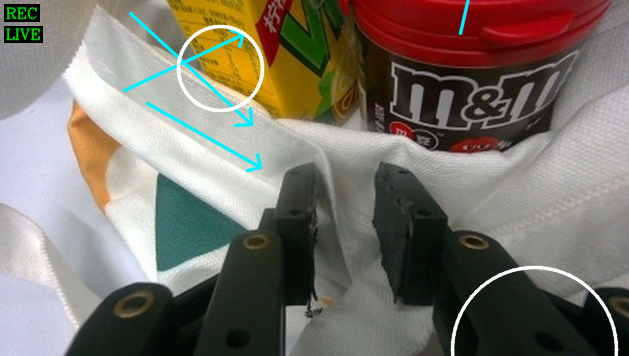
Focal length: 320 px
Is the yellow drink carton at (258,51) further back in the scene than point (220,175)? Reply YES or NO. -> NO.
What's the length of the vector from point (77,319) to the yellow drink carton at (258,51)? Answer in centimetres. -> Approx. 9.0 cm.
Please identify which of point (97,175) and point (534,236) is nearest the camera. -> Point (534,236).
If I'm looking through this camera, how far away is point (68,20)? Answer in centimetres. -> Approx. 8.8 cm.
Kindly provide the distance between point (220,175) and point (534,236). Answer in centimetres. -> Approx. 9.6 cm.
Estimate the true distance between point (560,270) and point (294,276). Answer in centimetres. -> Approx. 6.4 cm.
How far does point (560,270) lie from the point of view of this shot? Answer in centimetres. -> Approx. 7.7 cm.
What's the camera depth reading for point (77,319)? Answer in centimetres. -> Approx. 8.7 cm.
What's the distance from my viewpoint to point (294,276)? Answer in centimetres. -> Approx. 7.1 cm.
